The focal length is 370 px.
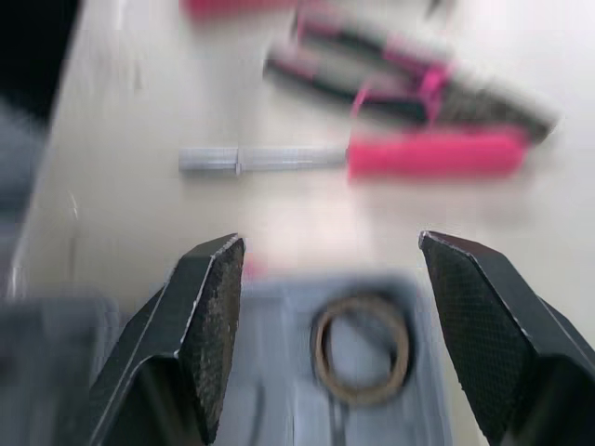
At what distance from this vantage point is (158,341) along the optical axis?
0.060 m

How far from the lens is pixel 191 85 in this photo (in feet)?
0.710

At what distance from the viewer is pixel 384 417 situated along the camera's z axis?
0.141 metres

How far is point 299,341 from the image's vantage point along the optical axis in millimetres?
154

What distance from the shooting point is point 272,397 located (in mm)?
148

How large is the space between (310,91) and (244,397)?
6.22 inches

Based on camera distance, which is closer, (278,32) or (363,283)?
(363,283)

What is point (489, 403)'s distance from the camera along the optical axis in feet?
0.222

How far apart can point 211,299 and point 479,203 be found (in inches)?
6.17

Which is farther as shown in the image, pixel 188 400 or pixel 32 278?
pixel 32 278

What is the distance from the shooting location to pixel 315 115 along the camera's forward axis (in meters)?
0.205

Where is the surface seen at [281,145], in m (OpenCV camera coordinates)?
(-0.010, -0.043, 0.199)

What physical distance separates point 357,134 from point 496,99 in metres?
0.074

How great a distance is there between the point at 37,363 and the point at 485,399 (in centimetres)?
17.0

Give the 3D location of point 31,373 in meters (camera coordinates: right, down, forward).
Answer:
(-0.112, 0.063, 0.151)

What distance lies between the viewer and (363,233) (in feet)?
0.590

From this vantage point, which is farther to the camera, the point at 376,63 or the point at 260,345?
the point at 376,63

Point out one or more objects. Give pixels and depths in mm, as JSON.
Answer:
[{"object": "tape roll", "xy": [362, 348], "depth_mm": 149}]
